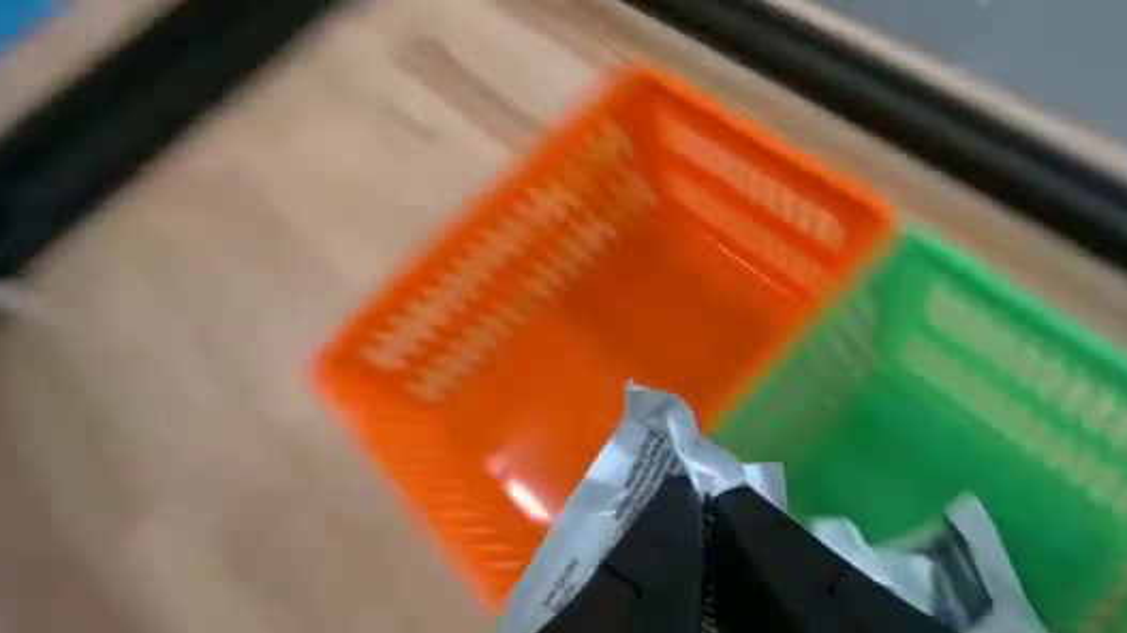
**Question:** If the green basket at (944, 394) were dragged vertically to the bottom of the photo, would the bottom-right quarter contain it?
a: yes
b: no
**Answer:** a

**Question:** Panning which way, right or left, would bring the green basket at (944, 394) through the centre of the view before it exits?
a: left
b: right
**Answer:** b

